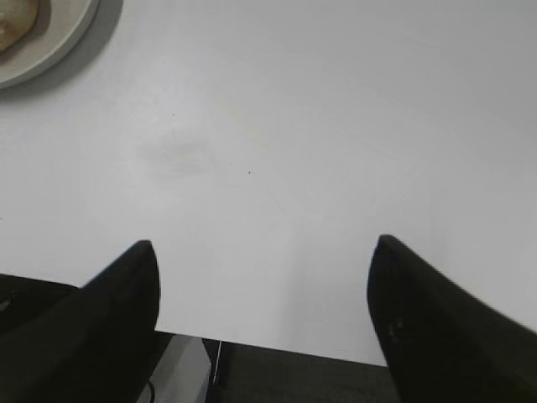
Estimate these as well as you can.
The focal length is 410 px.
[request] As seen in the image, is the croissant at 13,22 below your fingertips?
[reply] no
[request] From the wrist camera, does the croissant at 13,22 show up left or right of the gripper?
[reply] left
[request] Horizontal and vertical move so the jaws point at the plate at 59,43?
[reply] 146 mm left / 43 mm up
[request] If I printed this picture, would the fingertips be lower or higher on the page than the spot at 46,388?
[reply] higher
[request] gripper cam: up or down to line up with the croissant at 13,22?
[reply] up
